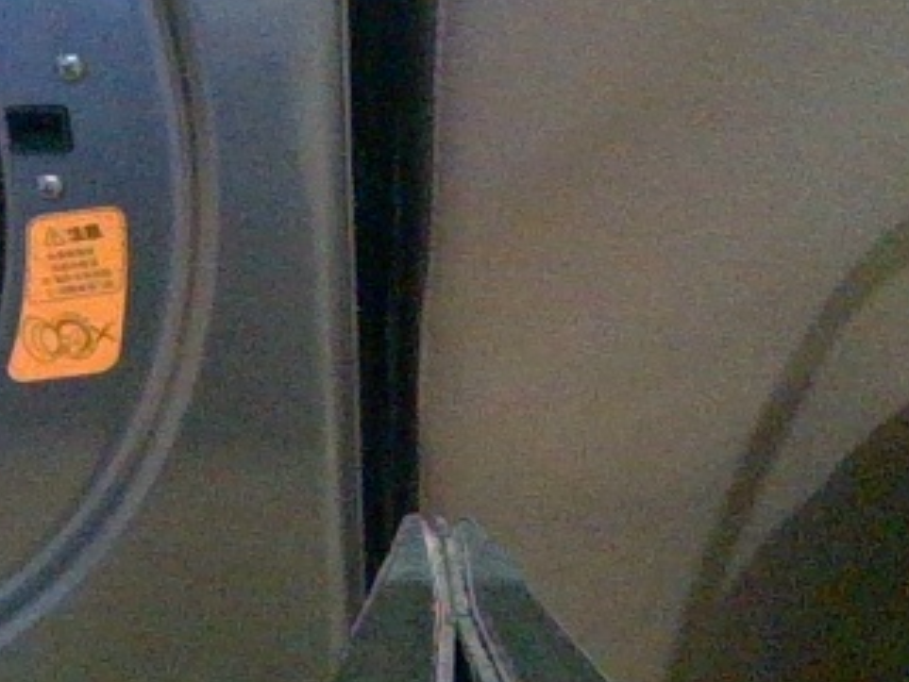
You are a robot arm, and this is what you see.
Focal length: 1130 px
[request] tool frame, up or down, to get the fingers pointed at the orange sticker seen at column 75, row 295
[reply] down
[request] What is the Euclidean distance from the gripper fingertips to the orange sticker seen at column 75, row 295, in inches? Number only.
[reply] 10.6
